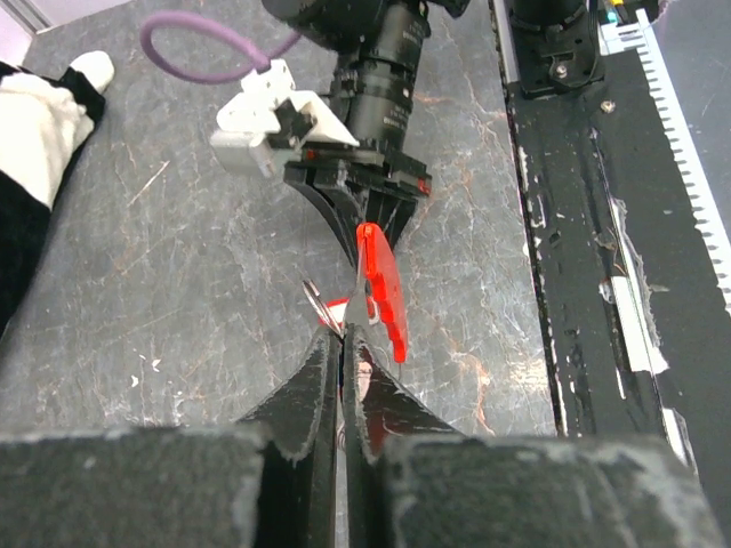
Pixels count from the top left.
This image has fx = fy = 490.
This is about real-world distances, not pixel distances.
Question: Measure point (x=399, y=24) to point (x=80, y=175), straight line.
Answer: Around 46.0 centimeters.

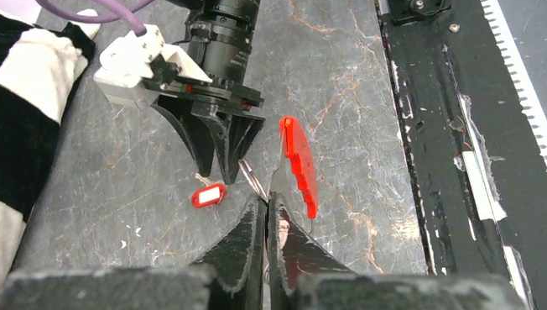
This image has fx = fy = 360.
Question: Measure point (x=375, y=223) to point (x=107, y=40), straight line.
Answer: Around 57.5 centimeters.

